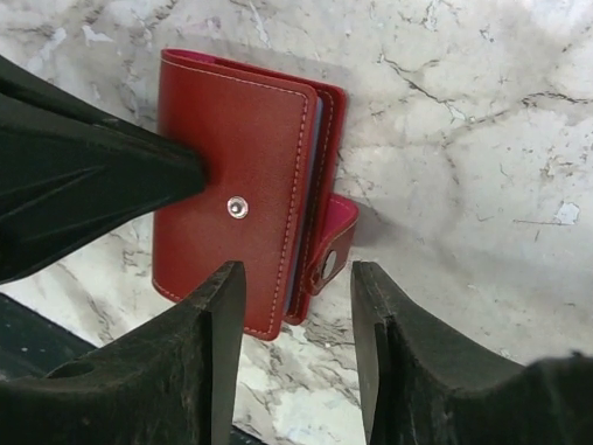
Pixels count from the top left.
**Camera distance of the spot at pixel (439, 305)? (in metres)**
0.193

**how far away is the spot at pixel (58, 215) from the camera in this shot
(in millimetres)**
178

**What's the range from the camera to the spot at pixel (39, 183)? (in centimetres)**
16.8

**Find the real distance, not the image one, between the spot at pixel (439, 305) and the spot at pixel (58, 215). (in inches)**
5.6

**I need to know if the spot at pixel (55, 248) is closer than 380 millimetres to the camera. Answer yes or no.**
Yes

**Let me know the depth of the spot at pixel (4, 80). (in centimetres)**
15.8

